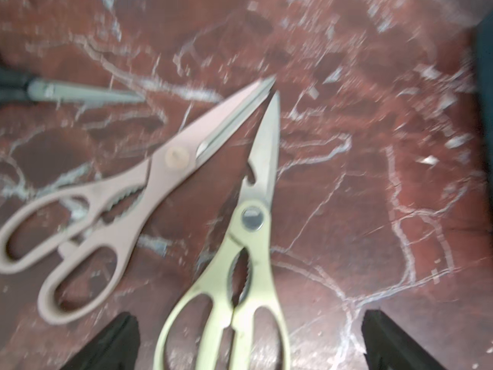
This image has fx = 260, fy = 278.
Question: How far ahead of the fingertips is the cream-handled scissors at (162, 171), measured along the gripper's pointing direction? In cm, please. Roughly is fine. Answer in JSON.
Answer: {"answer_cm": 9}

Question: From the wrist cam's point of view, where is the cream-handled scissors at (162, 171) relative to the gripper's aim, horizontally and vertically? In cm, please. Roughly is fine. Answer in JSON. Positive means left and down.
Answer: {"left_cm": 6, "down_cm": -1}

